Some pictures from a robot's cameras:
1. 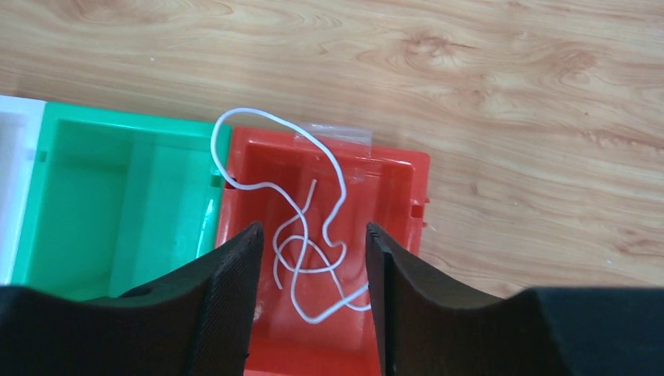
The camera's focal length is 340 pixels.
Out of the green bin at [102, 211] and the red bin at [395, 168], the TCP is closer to the red bin.
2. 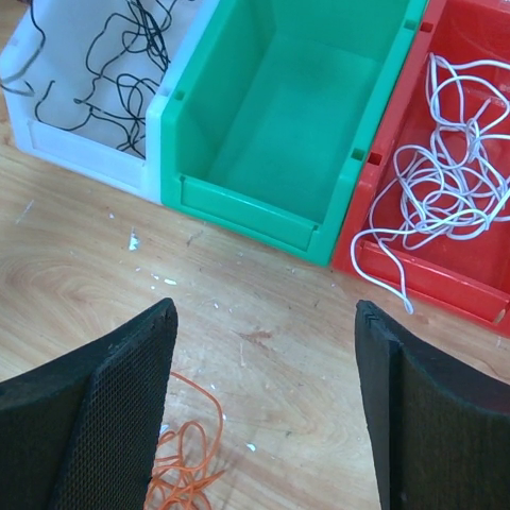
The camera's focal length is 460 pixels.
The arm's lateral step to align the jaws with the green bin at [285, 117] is 0.6 cm to the right.
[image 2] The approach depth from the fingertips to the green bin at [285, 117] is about 22.0 cm.
